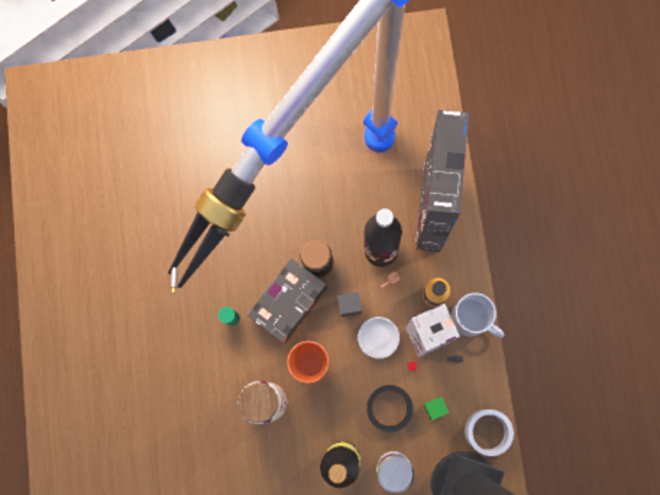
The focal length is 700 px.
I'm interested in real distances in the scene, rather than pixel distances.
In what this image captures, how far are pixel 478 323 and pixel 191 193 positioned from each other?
28.20 inches

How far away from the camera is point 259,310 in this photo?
4.973 feet

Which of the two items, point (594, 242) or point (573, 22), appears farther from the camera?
point (573, 22)

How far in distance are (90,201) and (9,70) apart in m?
0.39

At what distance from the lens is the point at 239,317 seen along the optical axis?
156.9cm

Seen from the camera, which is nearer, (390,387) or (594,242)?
(390,387)

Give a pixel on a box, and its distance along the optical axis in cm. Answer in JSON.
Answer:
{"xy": [288, 301], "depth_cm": 151.7}

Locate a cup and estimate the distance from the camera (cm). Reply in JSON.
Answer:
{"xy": [307, 361], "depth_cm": 154.4}

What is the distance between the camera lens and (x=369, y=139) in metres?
1.61

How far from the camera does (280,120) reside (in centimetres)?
114.0

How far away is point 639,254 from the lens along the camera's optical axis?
2.35m

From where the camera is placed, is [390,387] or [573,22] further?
[573,22]

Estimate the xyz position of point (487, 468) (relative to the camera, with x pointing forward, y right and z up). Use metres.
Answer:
(1.336, 0.304, -0.427)

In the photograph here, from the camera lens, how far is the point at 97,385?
5.116 feet

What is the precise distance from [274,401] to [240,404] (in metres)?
0.07

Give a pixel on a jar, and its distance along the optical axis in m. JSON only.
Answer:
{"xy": [317, 258], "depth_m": 1.498}

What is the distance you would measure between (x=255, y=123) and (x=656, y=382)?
1740 mm

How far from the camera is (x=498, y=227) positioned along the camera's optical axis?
94.16 inches

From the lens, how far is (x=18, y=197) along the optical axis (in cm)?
166.1

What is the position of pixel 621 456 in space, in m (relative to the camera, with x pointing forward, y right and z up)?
(2.214, 0.940, -0.674)
